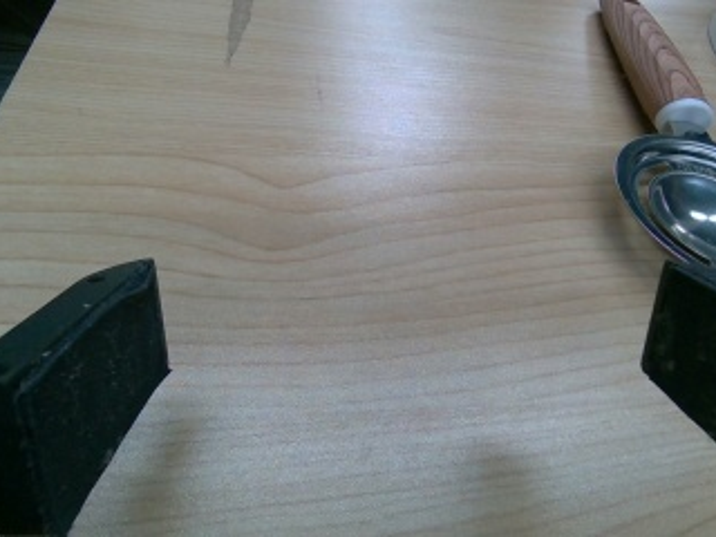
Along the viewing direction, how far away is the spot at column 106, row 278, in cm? 7.8 cm.
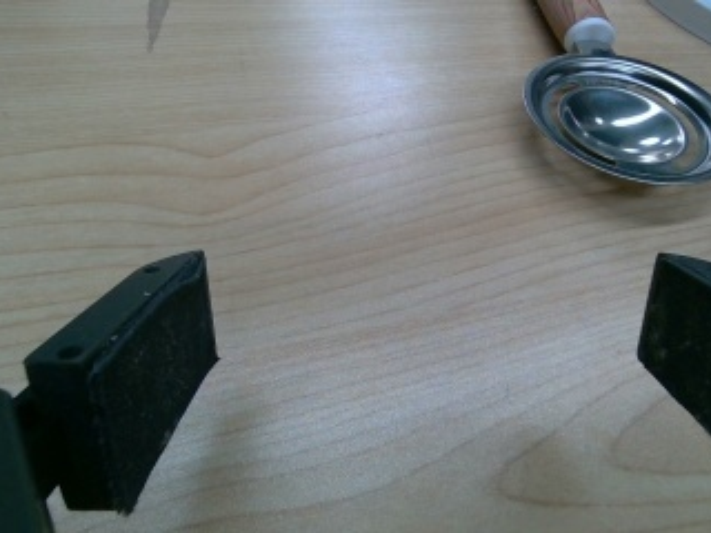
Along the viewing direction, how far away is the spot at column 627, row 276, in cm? 13.9 cm.
